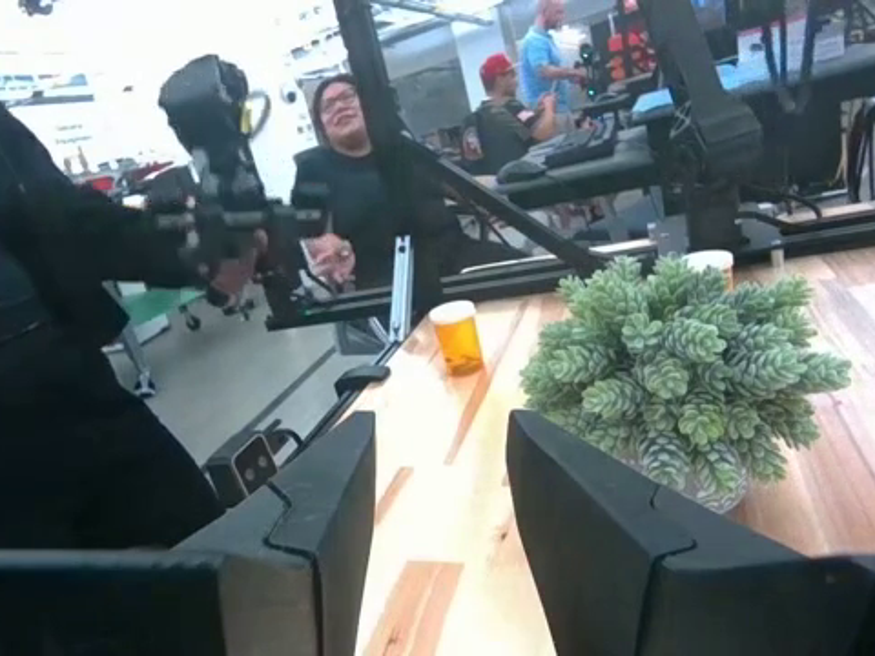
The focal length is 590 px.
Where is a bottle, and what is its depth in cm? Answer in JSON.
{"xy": [456, 338], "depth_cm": 59.2}
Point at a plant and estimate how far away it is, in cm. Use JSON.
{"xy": [686, 367], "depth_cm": 27.5}
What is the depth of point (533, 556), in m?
0.091
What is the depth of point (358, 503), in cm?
8.0
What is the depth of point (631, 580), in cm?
6.2
